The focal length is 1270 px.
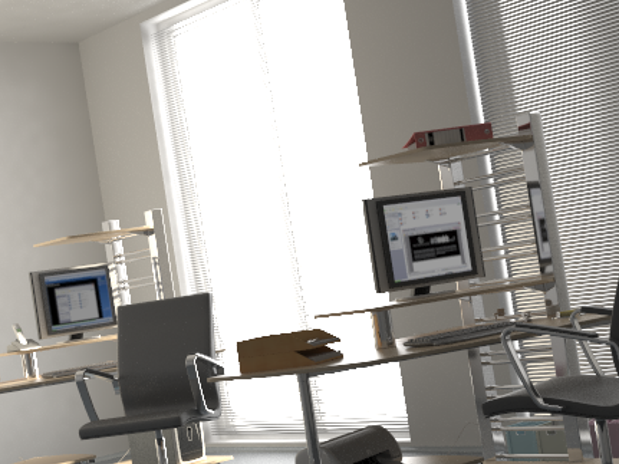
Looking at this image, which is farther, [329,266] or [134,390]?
[329,266]

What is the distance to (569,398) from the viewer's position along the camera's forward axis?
4.06 m

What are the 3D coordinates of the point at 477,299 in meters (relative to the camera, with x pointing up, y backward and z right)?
(-0.29, -5.51, 0.73)

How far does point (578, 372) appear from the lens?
5147 millimetres

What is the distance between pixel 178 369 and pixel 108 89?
354cm

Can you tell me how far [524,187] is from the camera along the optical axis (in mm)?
6393

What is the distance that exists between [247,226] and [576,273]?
272 cm

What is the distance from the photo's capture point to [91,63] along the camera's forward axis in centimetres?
921

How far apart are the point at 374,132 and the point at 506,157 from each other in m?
0.90

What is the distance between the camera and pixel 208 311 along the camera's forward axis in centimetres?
609

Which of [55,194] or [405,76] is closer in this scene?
[405,76]

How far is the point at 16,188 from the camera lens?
883cm

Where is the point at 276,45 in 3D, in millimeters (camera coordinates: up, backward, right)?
(1154, -7922, -203)

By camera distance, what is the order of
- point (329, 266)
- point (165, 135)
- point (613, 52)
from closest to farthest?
point (613, 52), point (329, 266), point (165, 135)

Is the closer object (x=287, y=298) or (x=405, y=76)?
(x=405, y=76)

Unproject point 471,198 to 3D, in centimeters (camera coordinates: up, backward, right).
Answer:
(13, -522, 67)

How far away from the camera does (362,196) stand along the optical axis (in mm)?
7272

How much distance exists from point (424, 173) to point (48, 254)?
10.7ft

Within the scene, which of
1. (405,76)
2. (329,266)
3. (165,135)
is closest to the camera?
(405,76)

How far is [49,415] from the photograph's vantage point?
876 cm

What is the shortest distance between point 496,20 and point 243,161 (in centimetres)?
225

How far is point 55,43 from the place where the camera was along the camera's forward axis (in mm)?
9180

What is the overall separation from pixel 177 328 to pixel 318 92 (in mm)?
2141
